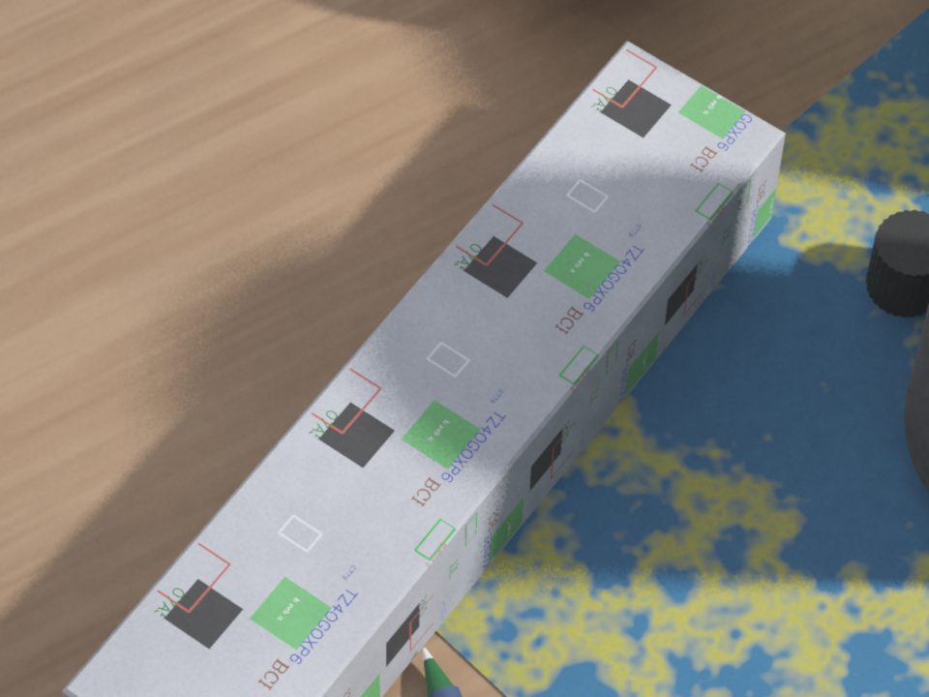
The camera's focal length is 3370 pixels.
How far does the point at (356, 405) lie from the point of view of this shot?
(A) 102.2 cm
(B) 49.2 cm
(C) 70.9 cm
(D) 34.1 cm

C

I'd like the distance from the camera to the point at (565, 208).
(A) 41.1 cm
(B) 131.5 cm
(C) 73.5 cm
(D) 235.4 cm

C

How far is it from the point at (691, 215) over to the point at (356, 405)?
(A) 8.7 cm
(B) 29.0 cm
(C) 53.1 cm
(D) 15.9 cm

A

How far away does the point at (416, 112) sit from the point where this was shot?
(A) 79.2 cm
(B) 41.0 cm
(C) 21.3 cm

A

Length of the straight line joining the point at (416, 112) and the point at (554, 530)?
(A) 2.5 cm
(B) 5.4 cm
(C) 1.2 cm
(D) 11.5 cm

D

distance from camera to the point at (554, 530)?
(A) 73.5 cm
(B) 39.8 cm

A

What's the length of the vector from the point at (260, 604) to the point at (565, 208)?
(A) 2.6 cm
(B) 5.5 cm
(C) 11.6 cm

C

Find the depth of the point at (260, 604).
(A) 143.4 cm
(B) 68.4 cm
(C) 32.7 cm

B

